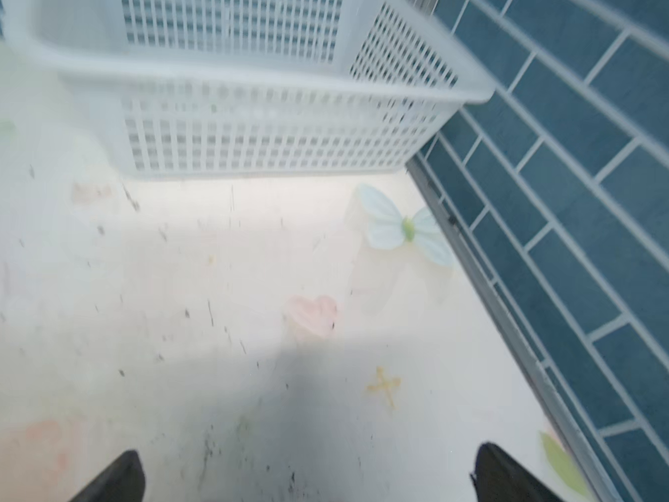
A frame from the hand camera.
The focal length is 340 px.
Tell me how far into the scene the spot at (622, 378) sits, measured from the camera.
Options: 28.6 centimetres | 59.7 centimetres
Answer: 28.6 centimetres
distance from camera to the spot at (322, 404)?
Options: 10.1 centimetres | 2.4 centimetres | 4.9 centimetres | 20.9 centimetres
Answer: 20.9 centimetres
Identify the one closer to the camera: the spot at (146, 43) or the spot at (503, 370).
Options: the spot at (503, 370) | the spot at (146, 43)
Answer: the spot at (503, 370)
